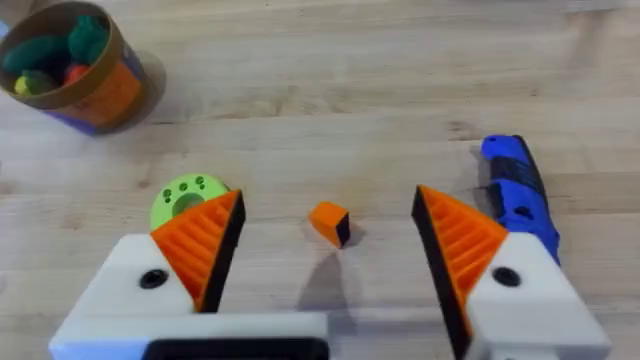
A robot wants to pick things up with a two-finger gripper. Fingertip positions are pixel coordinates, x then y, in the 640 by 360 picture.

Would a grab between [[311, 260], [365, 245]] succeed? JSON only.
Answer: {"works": false, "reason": "slips"}

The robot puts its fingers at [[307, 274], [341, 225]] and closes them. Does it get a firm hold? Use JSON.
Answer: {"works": false, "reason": "finger_hits_object"}

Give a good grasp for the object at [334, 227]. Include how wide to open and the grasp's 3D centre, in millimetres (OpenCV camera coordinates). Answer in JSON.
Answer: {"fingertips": [[315, 238], [342, 201]], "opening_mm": 43, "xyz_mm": [4, 41, 337]}

